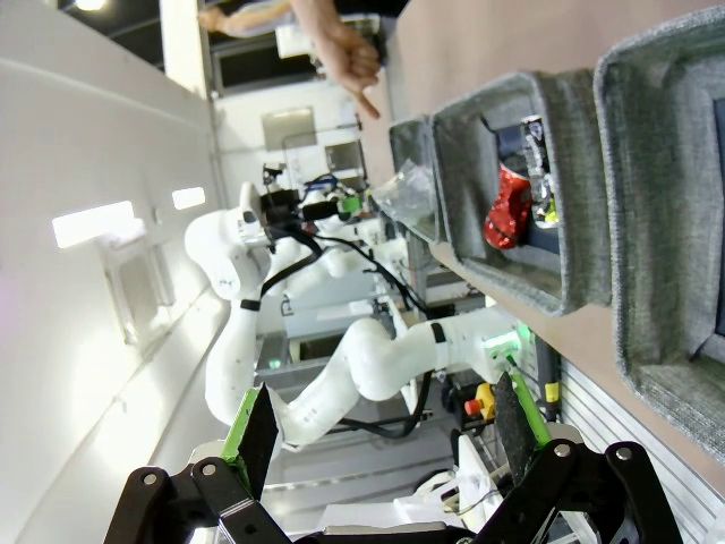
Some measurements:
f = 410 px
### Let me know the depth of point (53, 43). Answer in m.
Roughly 1.714 m.

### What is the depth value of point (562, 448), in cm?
Roughly 9.3 cm from the viewpoint.

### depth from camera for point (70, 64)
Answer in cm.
Point (70, 64) sits about 193.6 cm away.

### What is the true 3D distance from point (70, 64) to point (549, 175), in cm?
Roughly 290.4 cm.

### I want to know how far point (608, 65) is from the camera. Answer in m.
Close to 0.187 m.

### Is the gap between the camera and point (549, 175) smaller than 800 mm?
yep

